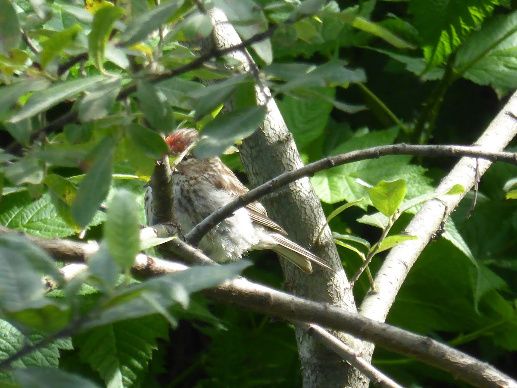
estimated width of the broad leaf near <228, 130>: 1.6 cm
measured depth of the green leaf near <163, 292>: 40.7 cm
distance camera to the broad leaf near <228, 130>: 46.6 cm
